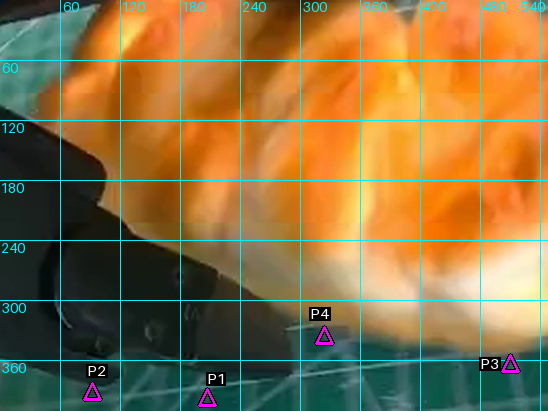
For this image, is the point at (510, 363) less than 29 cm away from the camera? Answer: yes
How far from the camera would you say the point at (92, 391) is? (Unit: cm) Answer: 16.6 cm
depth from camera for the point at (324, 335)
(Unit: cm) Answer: 15.8 cm
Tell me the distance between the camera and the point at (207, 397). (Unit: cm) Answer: 15.8 cm
